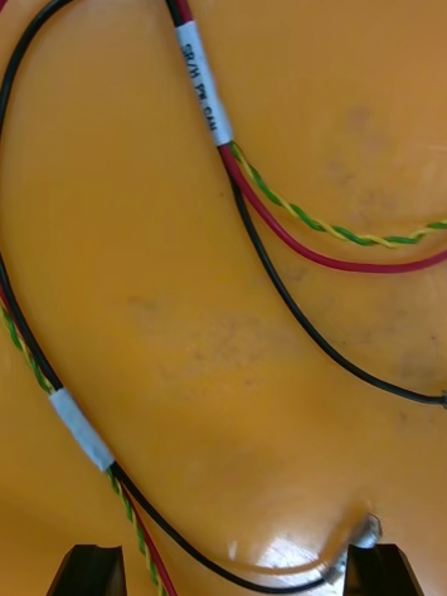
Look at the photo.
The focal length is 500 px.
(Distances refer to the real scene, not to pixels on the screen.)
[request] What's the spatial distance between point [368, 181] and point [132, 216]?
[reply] 52 millimeters
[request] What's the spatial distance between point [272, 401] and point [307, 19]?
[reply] 83 millimeters
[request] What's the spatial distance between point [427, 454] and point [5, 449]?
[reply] 107 millimeters
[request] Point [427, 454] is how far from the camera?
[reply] 120 millimeters
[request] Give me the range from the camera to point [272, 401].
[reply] 120 millimeters
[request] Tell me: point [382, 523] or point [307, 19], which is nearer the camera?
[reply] point [307, 19]
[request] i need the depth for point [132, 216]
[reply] 111 millimeters
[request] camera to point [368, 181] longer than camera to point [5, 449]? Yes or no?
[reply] no
